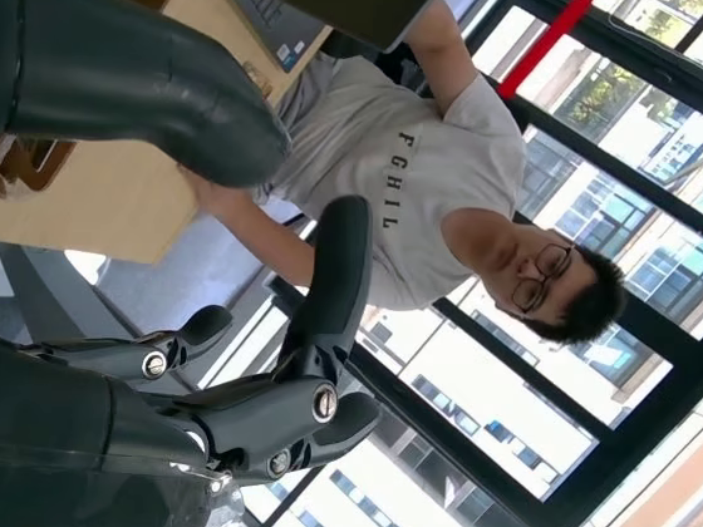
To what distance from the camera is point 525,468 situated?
11.865 feet

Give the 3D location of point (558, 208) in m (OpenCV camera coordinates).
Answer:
(1.332, -0.356, 3.742)

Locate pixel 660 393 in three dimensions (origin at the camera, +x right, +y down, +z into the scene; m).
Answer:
(1.779, 0.759, 3.369)

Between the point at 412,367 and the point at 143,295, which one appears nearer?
the point at 143,295

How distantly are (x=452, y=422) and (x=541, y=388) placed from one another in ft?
2.013

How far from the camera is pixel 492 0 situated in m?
3.494

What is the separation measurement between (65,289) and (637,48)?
3582 mm

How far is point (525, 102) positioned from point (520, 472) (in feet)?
8.048

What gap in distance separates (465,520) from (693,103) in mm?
2971

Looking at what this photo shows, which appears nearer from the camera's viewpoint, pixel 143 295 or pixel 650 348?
pixel 143 295

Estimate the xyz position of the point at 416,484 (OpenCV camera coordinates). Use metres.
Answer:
(0.433, 1.533, 3.793)

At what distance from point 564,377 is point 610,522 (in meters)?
1.000

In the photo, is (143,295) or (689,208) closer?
(143,295)

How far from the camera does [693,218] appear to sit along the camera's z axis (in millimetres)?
3484

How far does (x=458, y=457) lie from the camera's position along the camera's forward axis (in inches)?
142.88

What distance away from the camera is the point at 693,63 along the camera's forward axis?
3462 mm

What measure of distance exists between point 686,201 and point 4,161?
389.8cm

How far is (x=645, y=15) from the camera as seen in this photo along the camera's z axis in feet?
11.624

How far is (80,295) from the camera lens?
5.072ft

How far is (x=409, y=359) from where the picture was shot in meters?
3.961

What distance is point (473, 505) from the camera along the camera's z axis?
3.697m
